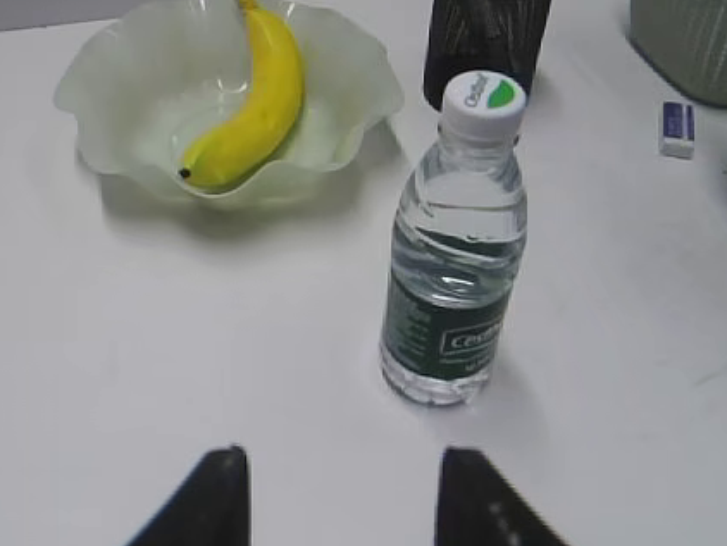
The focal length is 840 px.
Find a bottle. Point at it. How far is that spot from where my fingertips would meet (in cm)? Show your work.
Where the fingertips would meet: at (341, 531), depth ≈ 12.0 cm
Bottle: at (455, 269), depth ≈ 36.3 cm
Forward = object depth − fingertip depth = 36.3 − 12.0 = 24.3 cm
Right of the fingertips ≈ 5.5 cm
Down from the fingertips ≈ -4.0 cm
Distance = √(forward² + right² + down²) = √(24.3² + 5.5² + (-4.0)²) = 25.2 cm
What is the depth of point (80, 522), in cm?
38.6
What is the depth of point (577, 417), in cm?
43.1
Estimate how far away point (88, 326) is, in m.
0.466
